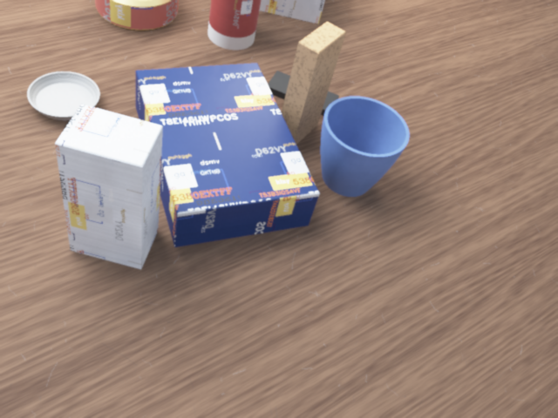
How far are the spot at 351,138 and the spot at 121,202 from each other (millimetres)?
231 millimeters

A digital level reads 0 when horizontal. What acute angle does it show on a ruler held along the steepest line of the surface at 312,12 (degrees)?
90 deg

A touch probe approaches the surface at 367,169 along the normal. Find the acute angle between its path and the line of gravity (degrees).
81 deg

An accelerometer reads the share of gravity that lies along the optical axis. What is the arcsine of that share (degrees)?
49 deg

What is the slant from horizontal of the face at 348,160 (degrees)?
83 deg

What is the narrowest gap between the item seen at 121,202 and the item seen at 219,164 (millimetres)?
9 millimeters

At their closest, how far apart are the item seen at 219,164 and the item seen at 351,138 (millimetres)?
21 millimeters

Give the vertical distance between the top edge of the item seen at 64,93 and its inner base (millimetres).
8 millimeters

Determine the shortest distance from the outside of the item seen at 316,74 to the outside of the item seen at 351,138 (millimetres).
20 millimeters

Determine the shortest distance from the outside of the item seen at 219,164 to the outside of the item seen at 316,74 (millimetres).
6 millimeters

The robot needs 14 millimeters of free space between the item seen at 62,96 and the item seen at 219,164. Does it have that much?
Yes

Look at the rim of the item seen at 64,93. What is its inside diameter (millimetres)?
57 millimeters

